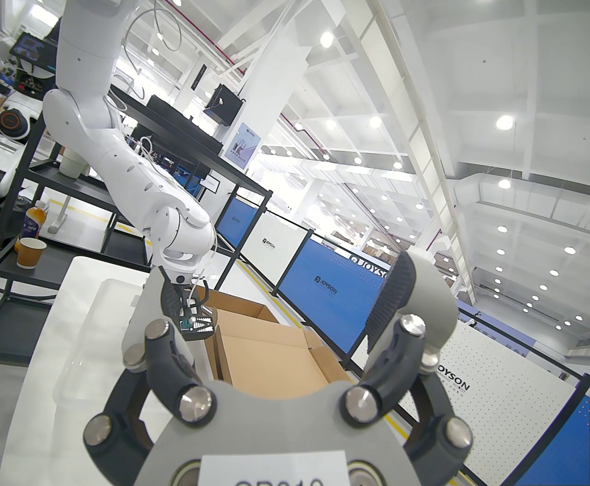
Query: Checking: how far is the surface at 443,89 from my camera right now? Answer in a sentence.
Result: In camera coordinates, the surface at 443,89 has a depth of 3.16 metres.
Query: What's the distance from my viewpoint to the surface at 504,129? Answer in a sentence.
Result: The camera sees the surface at 504,129 at a depth of 3.07 metres.
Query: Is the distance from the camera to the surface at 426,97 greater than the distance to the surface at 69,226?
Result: Yes.
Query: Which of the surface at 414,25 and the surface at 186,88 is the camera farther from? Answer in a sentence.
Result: Of the surface at 414,25 and the surface at 186,88, the more remote from the camera is the surface at 186,88.
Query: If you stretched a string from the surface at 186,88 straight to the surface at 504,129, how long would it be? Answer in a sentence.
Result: A straight line from the surface at 186,88 to the surface at 504,129 would be 6.12 metres long.
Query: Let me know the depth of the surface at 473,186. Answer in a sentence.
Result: In this image, the depth of the surface at 473,186 is roughly 4.19 metres.
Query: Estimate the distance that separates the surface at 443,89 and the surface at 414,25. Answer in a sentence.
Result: The actual distance between the surface at 443,89 and the surface at 414,25 is close to 1.05 metres.
